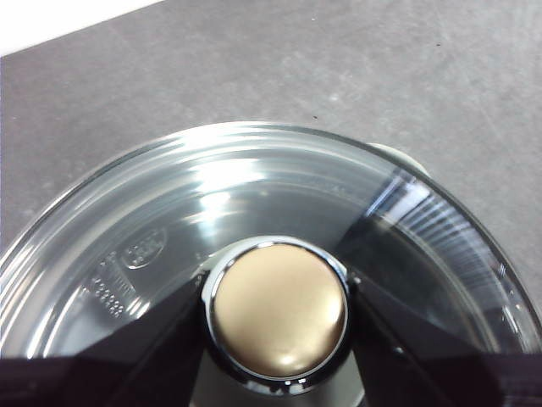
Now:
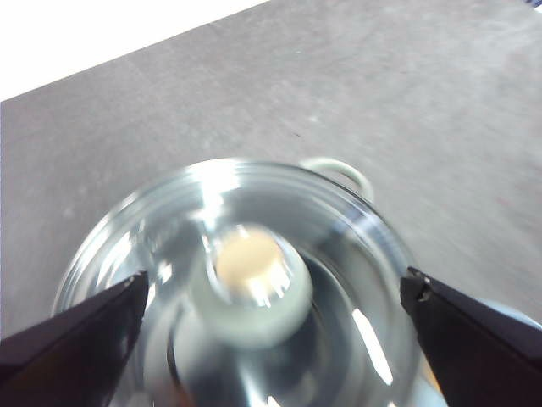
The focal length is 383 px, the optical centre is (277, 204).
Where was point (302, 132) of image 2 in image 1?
[321, 114]
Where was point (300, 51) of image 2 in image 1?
[314, 18]
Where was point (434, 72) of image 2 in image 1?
[472, 45]
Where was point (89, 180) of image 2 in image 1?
[58, 170]
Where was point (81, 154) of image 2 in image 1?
[49, 139]
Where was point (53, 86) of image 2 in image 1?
[20, 57]
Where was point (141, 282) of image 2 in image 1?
on the gripper
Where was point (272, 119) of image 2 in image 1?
[283, 98]
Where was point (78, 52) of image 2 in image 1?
[49, 16]
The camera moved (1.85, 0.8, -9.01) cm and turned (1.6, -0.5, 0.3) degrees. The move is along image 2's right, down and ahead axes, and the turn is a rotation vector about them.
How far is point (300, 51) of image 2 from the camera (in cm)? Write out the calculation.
Same point in image 1: (314, 18)
Lens distortion: small
With the camera's turn undone = (314, 18) rotated by (-1.6, 0.5, -0.3) degrees = (316, 31)
Shift in y = 31 - 51 = -20 px
Pixels from centre = 31 - 204 = -173 px
Depth = (focal length × move down - pixels from centre × move ahead) / shift = (383 × 0.8 - (-173) × (-9.01)) / (-20) = (306.4 - 1558.73) / (-20) = -1252.33 / (-20) = 62.6 cm
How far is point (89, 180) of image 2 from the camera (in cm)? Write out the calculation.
Same point in image 1: (58, 170)
Lens distortion: small
With the camera's turn undone = (58, 170) rotated by (-1.6, 0.5, -0.3) degrees = (63, 182)
Shift in x = 63 - 89 = -26 px
Pixels from centre = 63 - 277 = -214 px
Depth = (focal length × move right - pixels from centre × move ahead) / shift = (383 × 1.85 - (-214) × (-9.01)) / (-26) = (708.55 - 1928.14) / (-26) = -1219.59 / (-26) = 46.9 cm
